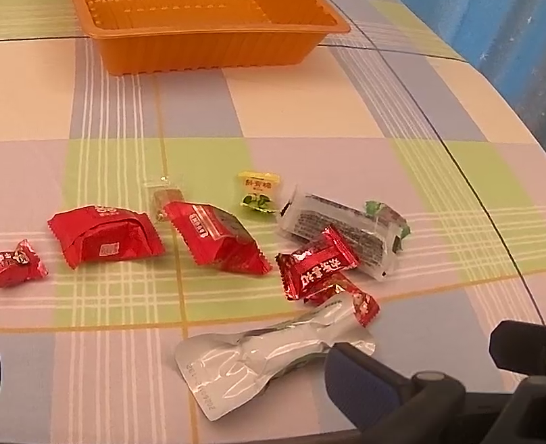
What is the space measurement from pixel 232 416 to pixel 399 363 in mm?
118

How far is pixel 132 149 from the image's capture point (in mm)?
389

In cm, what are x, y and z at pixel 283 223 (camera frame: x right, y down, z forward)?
(0.7, 0.1, 35.5)

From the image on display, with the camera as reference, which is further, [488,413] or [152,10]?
[152,10]

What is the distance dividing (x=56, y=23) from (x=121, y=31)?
16.6 cm

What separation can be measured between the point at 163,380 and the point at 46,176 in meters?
0.181

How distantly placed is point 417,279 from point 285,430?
0.162 metres

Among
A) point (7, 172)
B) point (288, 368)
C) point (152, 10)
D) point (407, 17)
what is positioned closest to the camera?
point (288, 368)

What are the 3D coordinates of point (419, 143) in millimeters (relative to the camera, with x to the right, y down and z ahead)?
(152, -78, 496)

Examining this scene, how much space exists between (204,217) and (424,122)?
31.9cm

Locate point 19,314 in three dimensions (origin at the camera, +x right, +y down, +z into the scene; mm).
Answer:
(-148, 56, 269)

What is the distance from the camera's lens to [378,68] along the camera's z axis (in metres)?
0.586

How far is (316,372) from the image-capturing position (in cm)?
29.7

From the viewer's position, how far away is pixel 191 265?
0.327m

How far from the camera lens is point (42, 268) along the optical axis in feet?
0.949

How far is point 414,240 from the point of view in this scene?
1.307ft

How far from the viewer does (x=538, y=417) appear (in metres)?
0.083

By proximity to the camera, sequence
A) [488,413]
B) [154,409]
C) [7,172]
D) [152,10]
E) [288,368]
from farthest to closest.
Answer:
[152,10] > [7,172] > [288,368] > [154,409] > [488,413]

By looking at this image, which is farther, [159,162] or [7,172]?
[159,162]

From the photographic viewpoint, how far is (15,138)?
0.365 m

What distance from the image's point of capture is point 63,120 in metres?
0.392

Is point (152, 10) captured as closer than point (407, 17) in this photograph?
Yes

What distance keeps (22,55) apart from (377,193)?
1.206 ft
